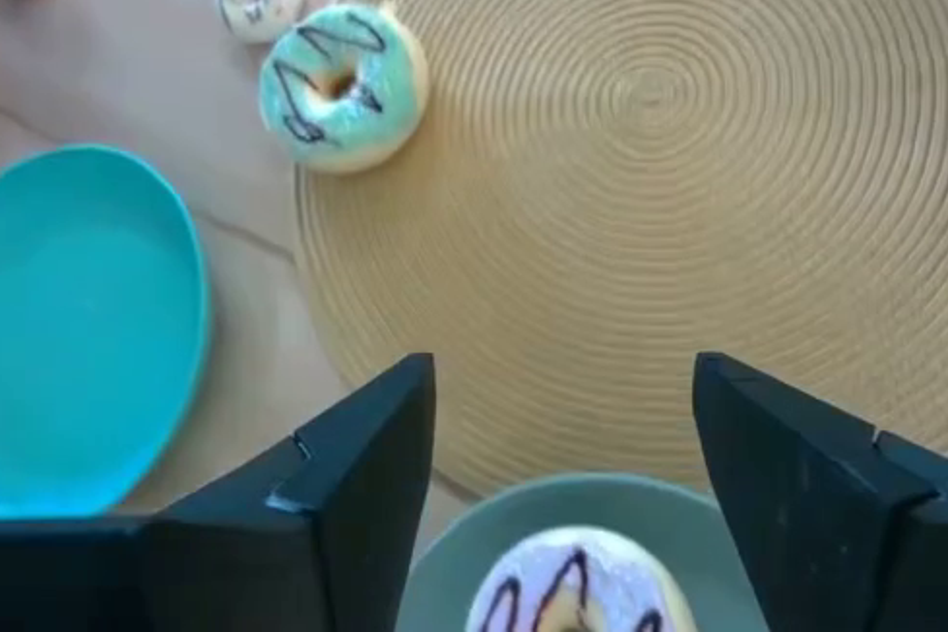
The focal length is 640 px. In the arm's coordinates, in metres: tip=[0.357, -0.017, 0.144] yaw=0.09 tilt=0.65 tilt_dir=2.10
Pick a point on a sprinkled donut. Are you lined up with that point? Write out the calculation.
Sprinkled donut: pixel (342, 82)
Spot straight below the gripper: (664, 409)
Offset right in the picture ≈ -0.139 m
Offset up in the picture ≈ 0.151 m
Picture right, in the arm's axes = (cos(yaw), sin(yaw)) = (cos(0.09), sin(0.09)) = (0.996, 0.090)
Picture up, in the arm's axes = (-sin(yaw), cos(yaw)) = (-0.090, 0.996)
Move = offset right · picture right + offset up · picture up = -0.139 · (0.996, 0.090) + 0.151 · (-0.090, 0.996) = (-0.152, 0.138) m
Target = tip + move = (0.357, -0.017) + (-0.152, 0.138) = (0.205, 0.121) m
Length of the move = √((-0.152)² + 0.138²) = 0.205 m
Lined up (within 0.02 m)? 0.205 ≥ 0.02, so no
